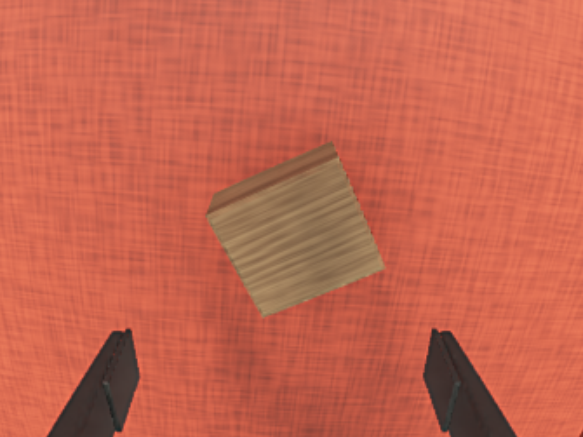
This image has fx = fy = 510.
The gripper tips — how far from the block?
A. 4.4 inches B. 8.5 inches C. 2.3 inches

C

Is the robot's tool lined up with pixel (336, 369), allowing 1.3 inches of error?
A. Yes B. No

B

What forward advance puts the fingertips level with pixel (336, 369)?
A. 7.0 inches B. 1.5 inches C. 3.2 inches

C

